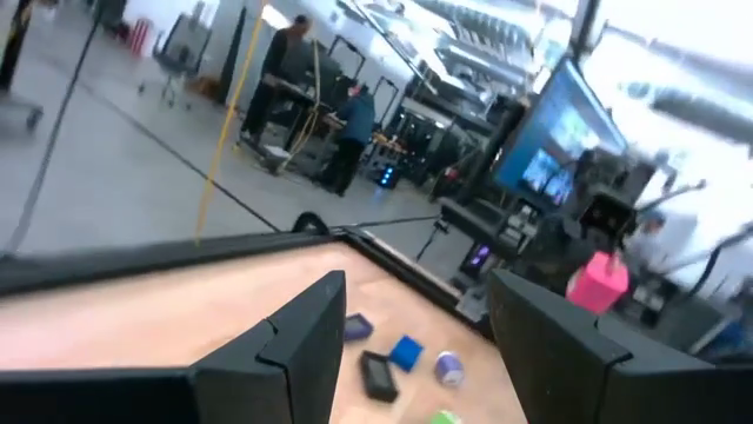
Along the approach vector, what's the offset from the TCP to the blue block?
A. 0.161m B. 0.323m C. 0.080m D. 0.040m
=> B
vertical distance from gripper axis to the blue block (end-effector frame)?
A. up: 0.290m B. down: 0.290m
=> B
